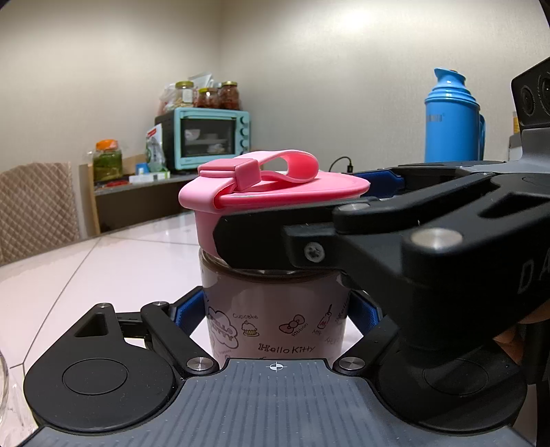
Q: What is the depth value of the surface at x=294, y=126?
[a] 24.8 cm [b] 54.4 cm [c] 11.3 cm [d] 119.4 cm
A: [d] 119.4 cm
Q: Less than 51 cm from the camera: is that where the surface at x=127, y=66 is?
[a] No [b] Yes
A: [a] No
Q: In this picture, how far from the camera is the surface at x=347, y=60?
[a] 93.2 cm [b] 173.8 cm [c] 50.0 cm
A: [a] 93.2 cm
